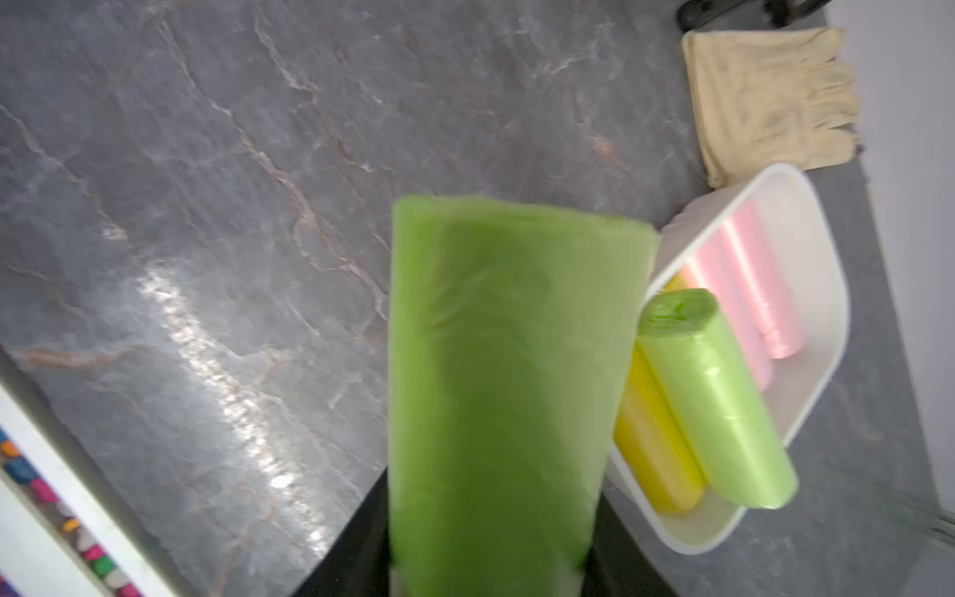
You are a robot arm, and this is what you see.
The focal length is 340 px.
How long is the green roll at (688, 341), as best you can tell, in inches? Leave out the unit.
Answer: 5.6
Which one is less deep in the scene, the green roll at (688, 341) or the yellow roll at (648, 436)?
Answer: green roll
